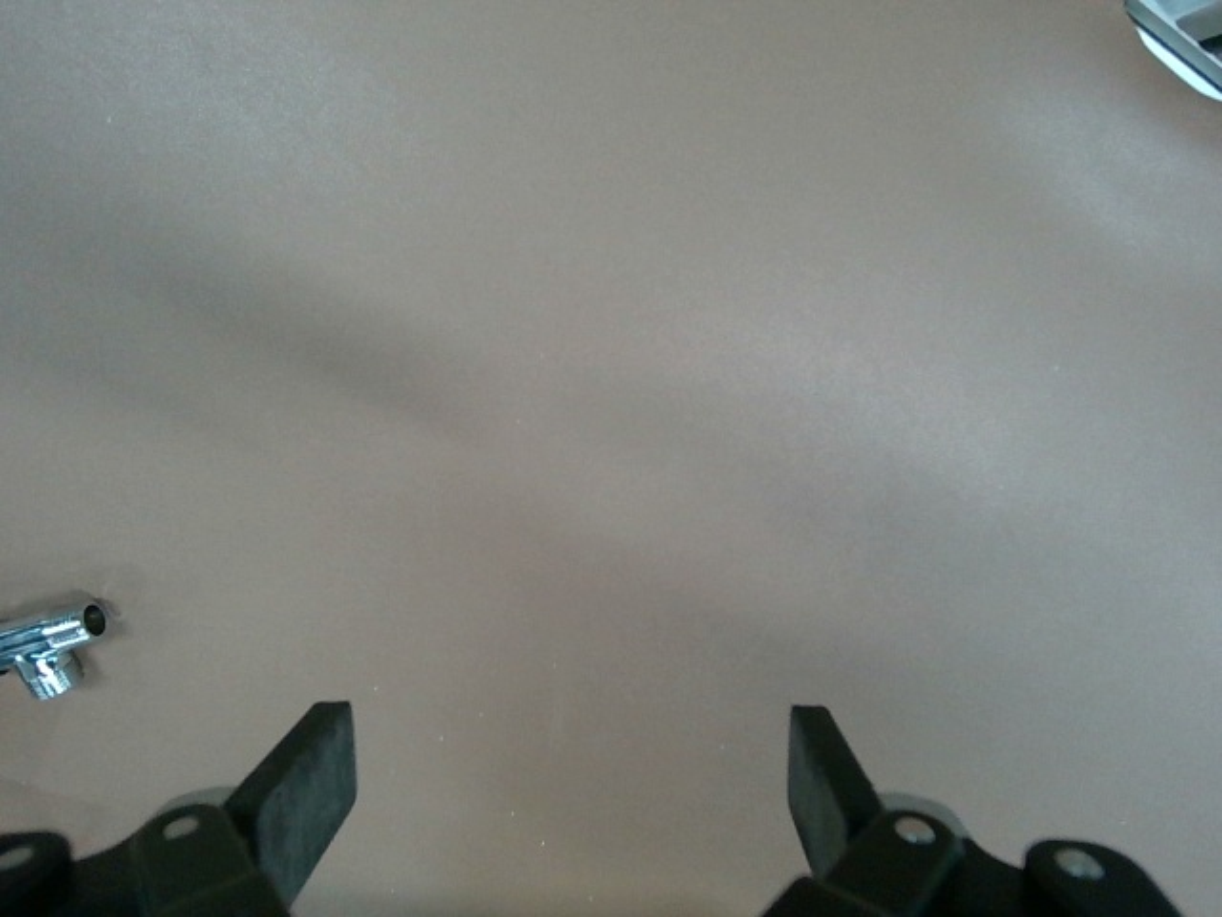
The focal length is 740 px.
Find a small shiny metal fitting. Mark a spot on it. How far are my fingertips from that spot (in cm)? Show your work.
Where the fingertips would meet: at (570, 746), depth ≈ 16.4 cm
Small shiny metal fitting: at (48, 646), depth ≈ 32.0 cm
Ahead = object depth - fingertip depth = 32.0 - 16.4 = 15.6 cm
Right of the fingertips ≈ -23.7 cm
Down from the fingertips ≈ 1.6 cm
Distance = sqrt(ahead^2 + right^2 + down^2) = sqrt(15.6^2 + (-23.7)^2 + 1.6^2) = 28.4 cm
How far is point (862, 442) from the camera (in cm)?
35.6
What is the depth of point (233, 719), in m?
0.359
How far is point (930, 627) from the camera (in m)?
0.389
